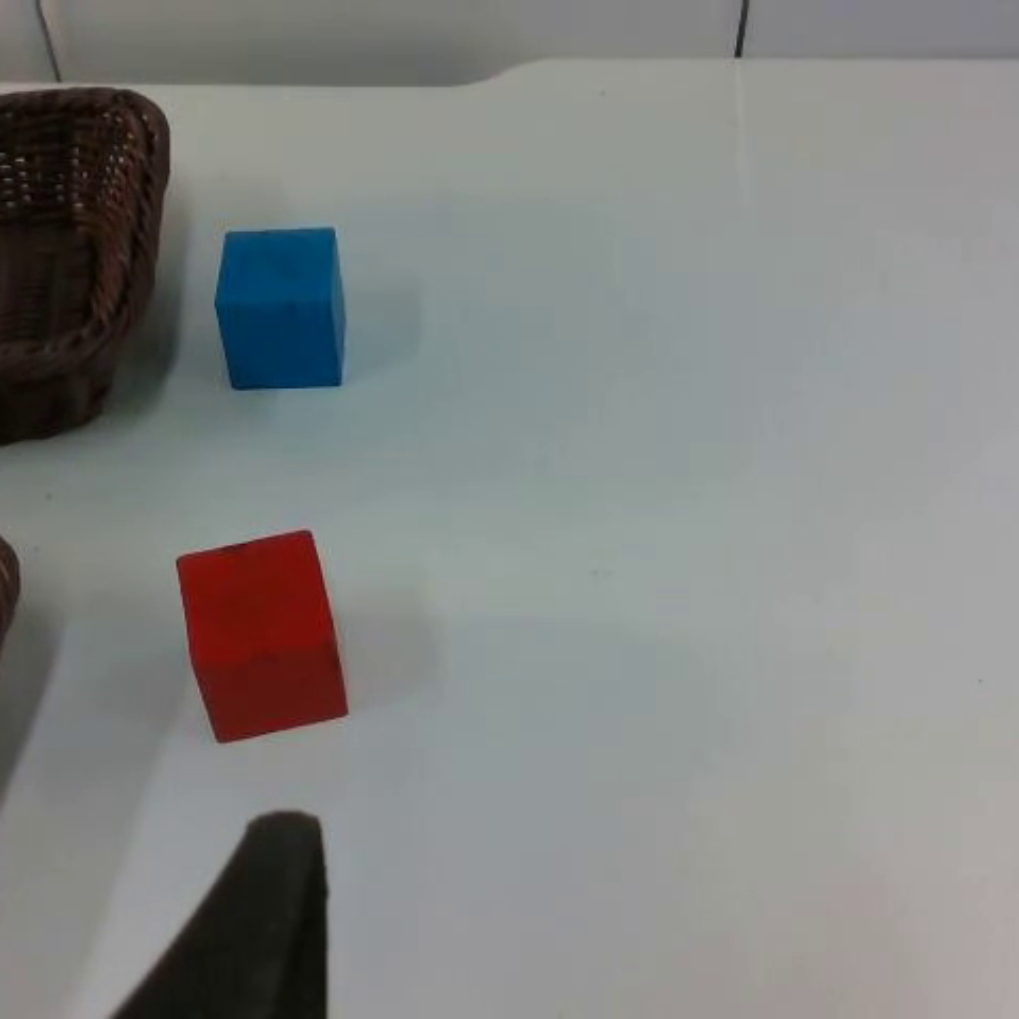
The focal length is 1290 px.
### Not the length, the width: how wide is the blue cube located at (281, 308), in millimetres?
About 53 mm

### Depth-wise, which is further back, the red cube located at (262, 633) or the blue cube located at (281, 308)?
The blue cube

### Straight-line distance, the red cube located at (262, 633) to the blue cube located at (281, 308), in millimetres?
About 169 mm

